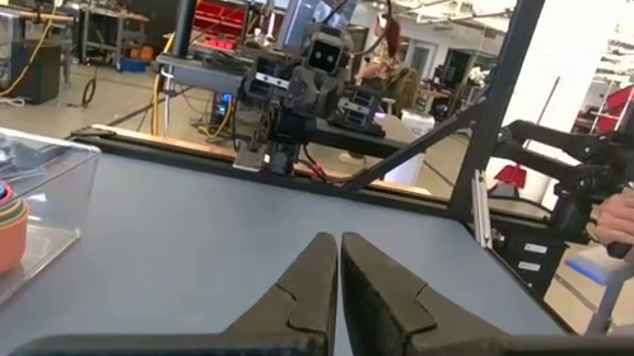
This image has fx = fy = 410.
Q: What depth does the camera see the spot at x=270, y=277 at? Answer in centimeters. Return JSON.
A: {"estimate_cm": 48.1}
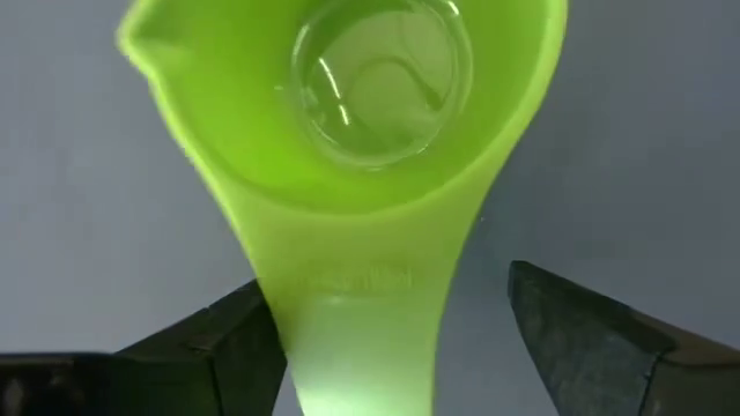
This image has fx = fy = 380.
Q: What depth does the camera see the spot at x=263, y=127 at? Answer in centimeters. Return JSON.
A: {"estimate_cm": 9.5}
